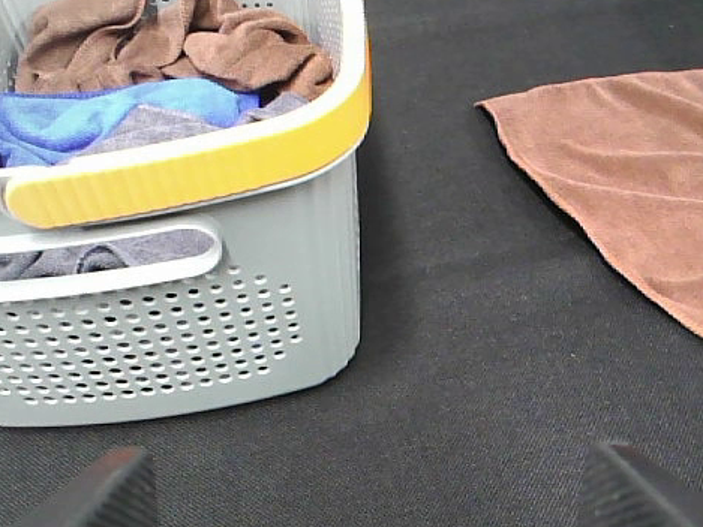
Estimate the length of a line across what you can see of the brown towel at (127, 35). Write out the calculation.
Physical size ≈ 20.9 cm
Edge pixels: (30, 33), (307, 40)
Apparent size = sqrt((307 - 30)^2 + (40 - 33)^2) = 277 px
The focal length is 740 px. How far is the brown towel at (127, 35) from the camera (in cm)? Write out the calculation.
Distance = focal length * physical size / apparent size = 740 * 20.9 / 277 = 55.8 cm
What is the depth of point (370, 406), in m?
0.41
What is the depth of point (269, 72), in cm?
53.6
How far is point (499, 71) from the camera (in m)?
0.62
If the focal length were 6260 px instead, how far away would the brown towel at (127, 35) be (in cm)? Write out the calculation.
Distance = focal length * physical size / apparent size = 6260 * 20.9 / 277 = 472.3 cm
